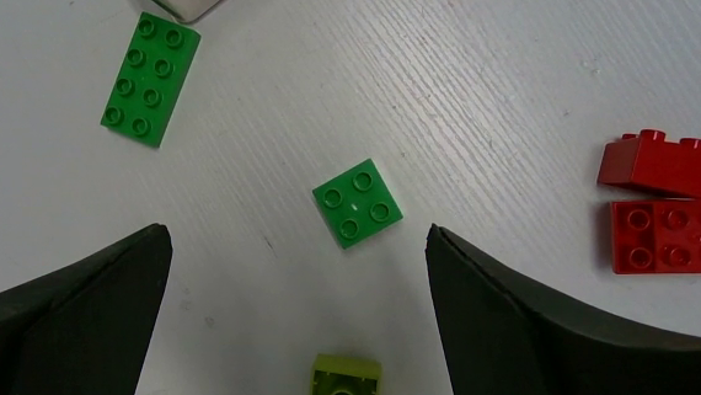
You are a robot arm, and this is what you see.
Query: Whether the red lego at pixel (643, 164) is to the gripper's right.
Result: Yep
Query: how far is the hand from the small green brick at pixel (160, 54) at the finger tips
Report lengths in centimetres. Leave out the unit.
Result: 14.8
Query: What's the approach-axis offset to the red lego at pixel (643, 164) from the fingertips? Report lengths in centimetres. Leave out the unit.
Result: 4.8
